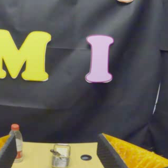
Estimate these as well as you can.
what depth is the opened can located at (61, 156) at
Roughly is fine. 663 millimeters.
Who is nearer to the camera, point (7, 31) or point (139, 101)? Point (7, 31).
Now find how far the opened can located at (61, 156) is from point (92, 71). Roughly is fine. 569 millimeters.
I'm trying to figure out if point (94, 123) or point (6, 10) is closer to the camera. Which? Point (6, 10).
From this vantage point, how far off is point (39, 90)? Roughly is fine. 951 millimeters.
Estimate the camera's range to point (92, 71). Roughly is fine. 993 millimeters.
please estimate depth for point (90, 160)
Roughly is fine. 763 millimeters.
